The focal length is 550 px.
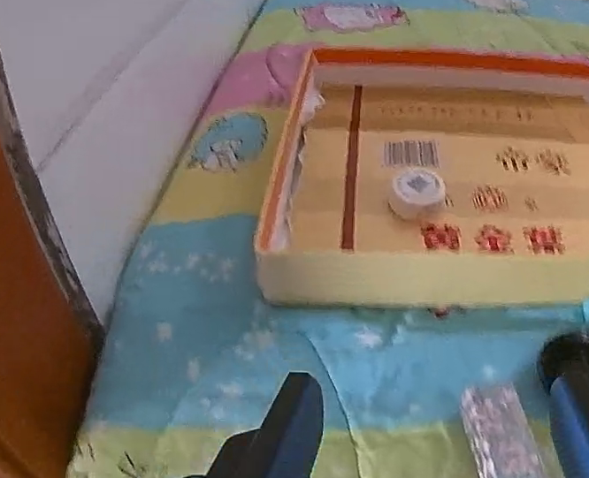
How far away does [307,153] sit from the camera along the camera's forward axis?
32.6 cm

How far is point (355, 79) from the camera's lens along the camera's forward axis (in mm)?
403

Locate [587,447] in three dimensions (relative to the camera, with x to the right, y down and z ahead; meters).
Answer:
(0.050, 0.038, 0.080)

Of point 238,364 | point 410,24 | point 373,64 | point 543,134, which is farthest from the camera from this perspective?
point 410,24

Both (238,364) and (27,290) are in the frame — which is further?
(238,364)

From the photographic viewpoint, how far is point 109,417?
210 millimetres

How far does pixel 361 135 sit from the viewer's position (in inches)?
13.21

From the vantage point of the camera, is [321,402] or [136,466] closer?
[321,402]

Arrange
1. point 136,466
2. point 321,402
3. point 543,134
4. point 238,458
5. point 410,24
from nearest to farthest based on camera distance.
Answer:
1. point 238,458
2. point 321,402
3. point 136,466
4. point 543,134
5. point 410,24

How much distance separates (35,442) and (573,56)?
0.531 meters

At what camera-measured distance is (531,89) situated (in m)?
0.384

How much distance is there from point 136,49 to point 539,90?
0.298m

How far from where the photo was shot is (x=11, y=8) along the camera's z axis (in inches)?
6.82

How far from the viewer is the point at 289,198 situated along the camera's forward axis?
298 mm

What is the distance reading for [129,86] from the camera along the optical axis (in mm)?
290

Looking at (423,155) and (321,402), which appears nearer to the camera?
(321,402)

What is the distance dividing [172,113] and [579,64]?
0.307 m

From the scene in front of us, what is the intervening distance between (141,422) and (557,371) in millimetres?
170

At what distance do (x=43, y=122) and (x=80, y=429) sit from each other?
0.126 m

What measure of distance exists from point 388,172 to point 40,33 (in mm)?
202

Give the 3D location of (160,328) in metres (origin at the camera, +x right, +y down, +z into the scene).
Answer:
(-0.063, 0.040, 0.244)

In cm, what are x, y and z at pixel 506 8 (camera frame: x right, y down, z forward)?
(24.2, -28.3, 57.6)

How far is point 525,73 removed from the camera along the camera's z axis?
379 millimetres
